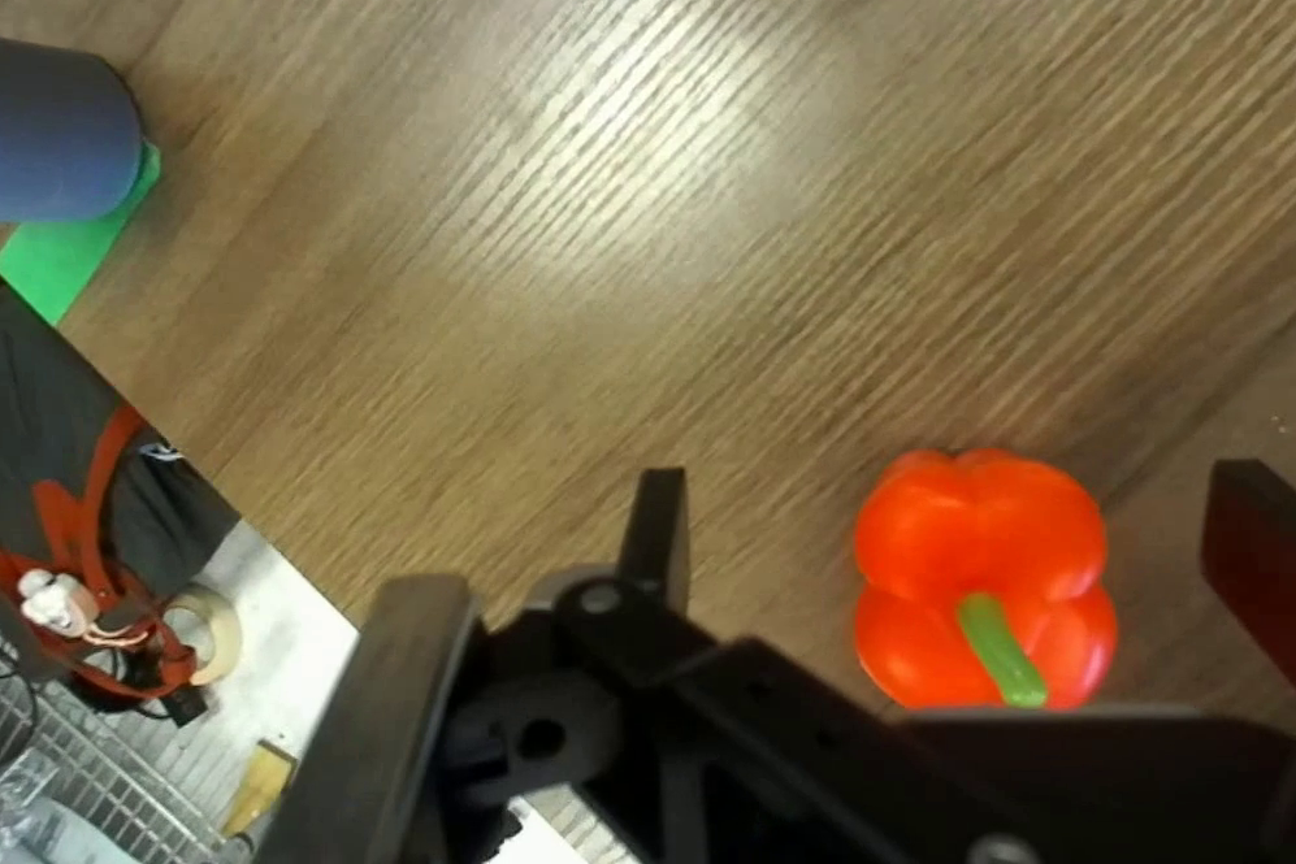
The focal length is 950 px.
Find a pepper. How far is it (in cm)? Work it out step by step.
Position in the image: (984, 612)
Edge pixels: (866, 579), (1099, 579)
Apparent size = 1099 - 866 = 233 px
Actual size ≈ 4.4 cm
Depth = focal length · actual size / apparent size = 950 · 4.4 / 233 = 17.9 cm
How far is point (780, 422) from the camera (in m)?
0.224
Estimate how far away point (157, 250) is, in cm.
24.6
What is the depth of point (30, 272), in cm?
25.3
